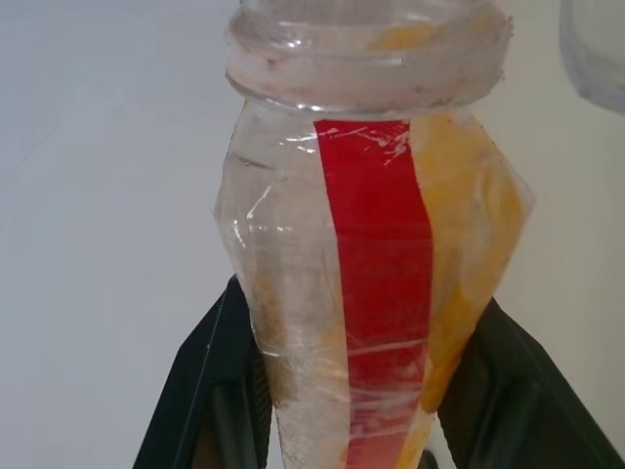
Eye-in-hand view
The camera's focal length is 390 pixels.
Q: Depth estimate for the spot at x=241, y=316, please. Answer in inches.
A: 2.7 inches
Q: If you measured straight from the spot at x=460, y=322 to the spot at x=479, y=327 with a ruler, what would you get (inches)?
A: 0.2 inches
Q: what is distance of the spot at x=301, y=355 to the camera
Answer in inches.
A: 2.6 inches
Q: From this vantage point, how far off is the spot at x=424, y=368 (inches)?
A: 2.6 inches
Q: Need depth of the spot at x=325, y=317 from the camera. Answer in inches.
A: 2.4 inches
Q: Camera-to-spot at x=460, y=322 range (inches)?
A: 2.5 inches
